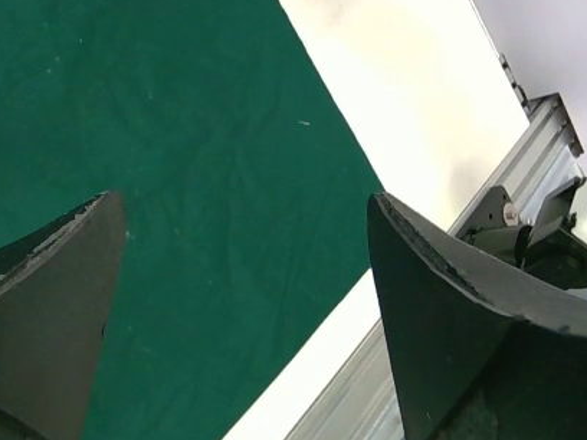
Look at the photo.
- end effector approach offset of the green cloth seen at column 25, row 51: 184 millimeters
- the green cloth horizontal offset from tool tip: Left 150 millimeters
